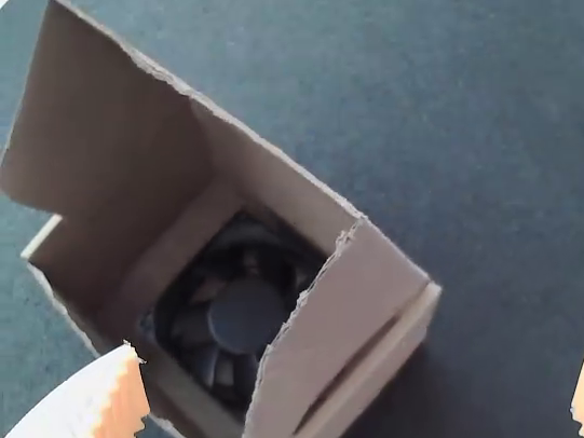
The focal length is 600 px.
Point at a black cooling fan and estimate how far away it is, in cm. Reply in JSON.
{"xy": [217, 318], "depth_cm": 32.5}
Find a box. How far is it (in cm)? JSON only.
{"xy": [140, 166], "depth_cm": 29.7}
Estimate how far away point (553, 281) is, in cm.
35.1
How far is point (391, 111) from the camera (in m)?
0.401
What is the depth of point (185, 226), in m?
0.368
